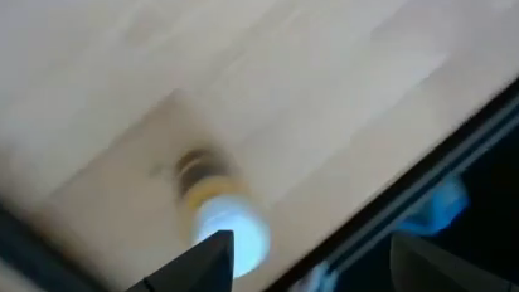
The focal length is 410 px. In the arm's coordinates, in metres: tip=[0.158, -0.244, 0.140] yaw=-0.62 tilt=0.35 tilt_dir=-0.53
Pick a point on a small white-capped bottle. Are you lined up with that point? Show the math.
Small white-capped bottle: pixel (219, 214)
Where the gripper would land: (205, 136)
Offset right in the image ≈ -0.012 m, after correcting for the viewing angle (in raw pixels, the point is right of the landing spot)
Offset up in the image ≈ -0.010 m
Image right, in the arm's axes = (cos(yaw), sin(yaw)) = (cos(-0.62), sin(-0.62)) = (0.814, -0.581)
Image up, in the arm's axes = (-sin(yaw), cos(yaw)) = (0.581, 0.814)
Move = offset right × image right + offset up × image up = -0.012 × (0.814, -0.581) + (-0.010) × (0.581, 0.814) = (-0.016, -0.001) m
Goal = tip + move = (0.158, -0.244) + (-0.016, -0.001) = (0.142, -0.245) m
Length of the move = √((-0.016)² + (-0.001)²) = 0.016 m
Lined up (within 0.02 m)? 0.016 < 0.02, so yes
